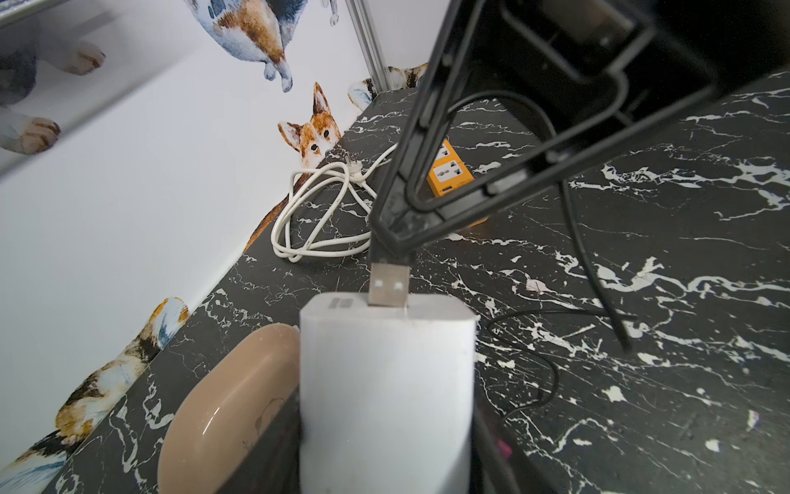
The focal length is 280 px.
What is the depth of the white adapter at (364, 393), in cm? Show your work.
True size: about 4.7 cm
Edges: (299, 393), (472, 393)
Size in pixels = 472 - 299 = 173 px
Depth = focal length * true size / size in pixels = 280 * 4.7 / 173 = 7.6 cm
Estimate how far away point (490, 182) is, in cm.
6.9
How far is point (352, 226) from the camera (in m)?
0.43
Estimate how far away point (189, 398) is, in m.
0.25
